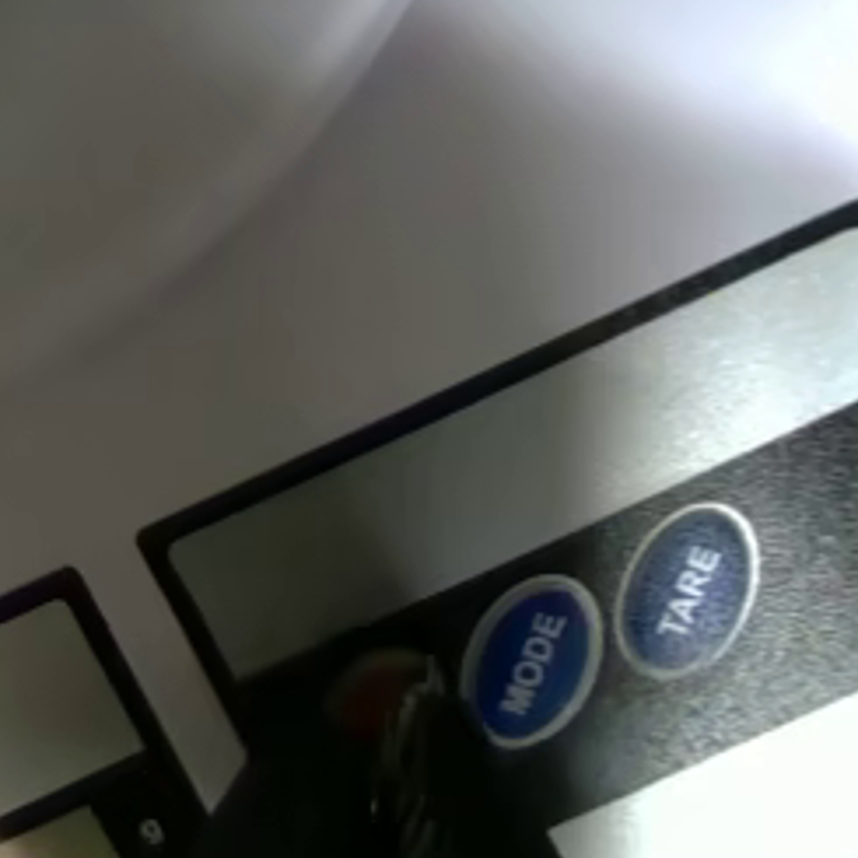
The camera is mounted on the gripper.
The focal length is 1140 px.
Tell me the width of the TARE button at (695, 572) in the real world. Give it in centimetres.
1.1

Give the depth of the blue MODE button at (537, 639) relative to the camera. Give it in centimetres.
9.6

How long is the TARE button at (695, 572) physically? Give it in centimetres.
1.6

